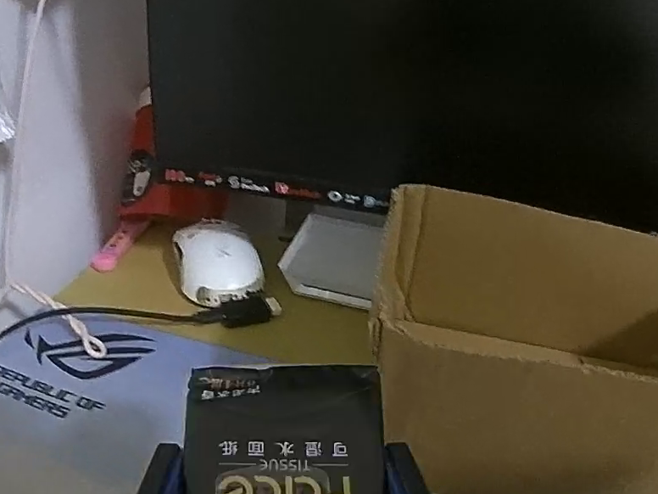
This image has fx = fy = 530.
> In a left-to-right mirrored copy of this picture, which half holds the white mouse: left or right?
right
> A vertical line starts at the photo's centre and slides sideways. To reach a side edge without ever crossing the white mouse, which way should it slide, right or left?
right
> For the shortest reach from an image edge to the cardboard box at pixel [560, 365], should the arm enter from the left or right edge?
right
